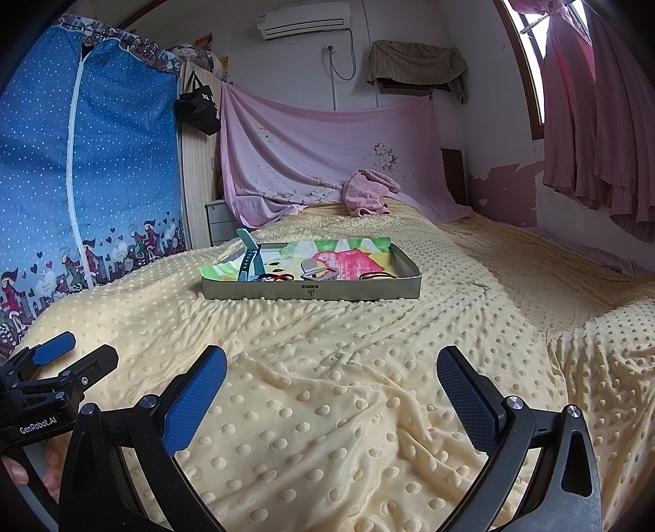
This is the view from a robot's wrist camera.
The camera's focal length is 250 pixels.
Measured from the camera, the spot at column 207, row 316 is 31.0 centimetres away.
In camera coordinates, the spot at column 508, row 379 has a depth of 17.8 centimetres.
In the real scene, the spot at column 230, row 198 and the spot at column 508, row 379 are separated by 165.2 centimetres, point to point.
